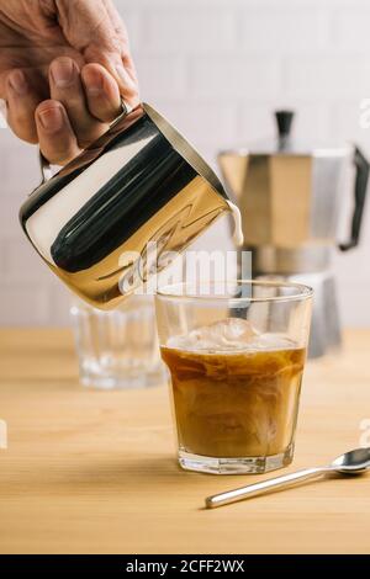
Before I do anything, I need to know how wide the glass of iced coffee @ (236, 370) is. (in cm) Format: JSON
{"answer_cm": 6.7}
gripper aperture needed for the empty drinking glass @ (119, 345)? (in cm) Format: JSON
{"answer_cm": 7.1}
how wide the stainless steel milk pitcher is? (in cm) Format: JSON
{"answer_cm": 9.4}
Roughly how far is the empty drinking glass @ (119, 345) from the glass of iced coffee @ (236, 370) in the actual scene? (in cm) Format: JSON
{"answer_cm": 27.5}
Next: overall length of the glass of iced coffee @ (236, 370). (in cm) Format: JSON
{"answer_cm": 9.7}
